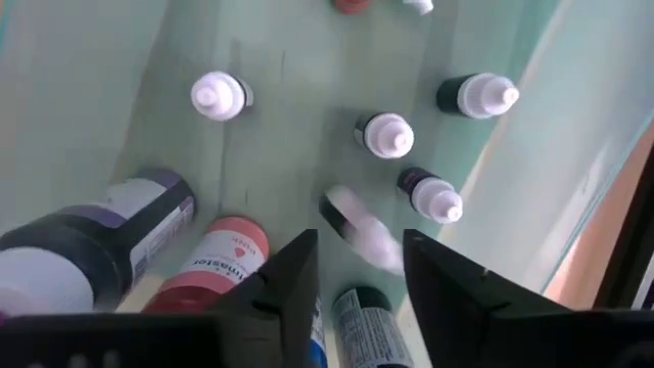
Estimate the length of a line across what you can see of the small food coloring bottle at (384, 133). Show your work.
Actual span ≈ 1.9 cm
Edge pixels: (384, 112), (384, 158)
Apparent span = 158 - 112 = 46 px
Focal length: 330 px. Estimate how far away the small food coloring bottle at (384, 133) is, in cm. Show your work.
Depth = focal length * actual span / apparent span = 330 * 1.9 / 46 = 13.6 cm
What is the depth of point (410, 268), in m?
0.096
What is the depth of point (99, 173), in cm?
15.6
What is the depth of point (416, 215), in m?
0.178
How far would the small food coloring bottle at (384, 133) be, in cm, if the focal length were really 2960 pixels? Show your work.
Depth = focal length * actual span / apparent span = 2960 * 1.9 / 46 = 122.3 cm
